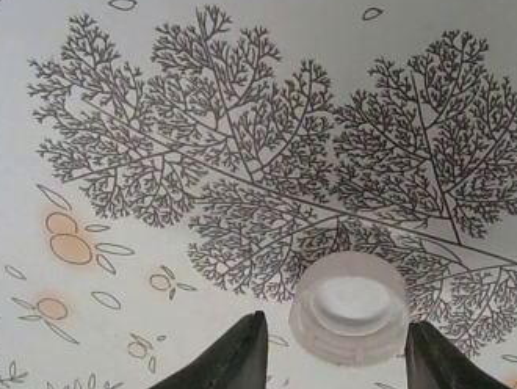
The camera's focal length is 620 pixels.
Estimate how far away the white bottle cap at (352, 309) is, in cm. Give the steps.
Physical size ≈ 2.9 cm
Edges: (292, 309), (408, 309)
Size in pixels = 408 - 292 = 116 px
Depth = focal length · physical size / size in pixels = 620 · 2.9 / 116 = 15.5 cm
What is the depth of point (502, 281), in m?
0.16
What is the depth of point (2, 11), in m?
0.13
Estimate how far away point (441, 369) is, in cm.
10.7
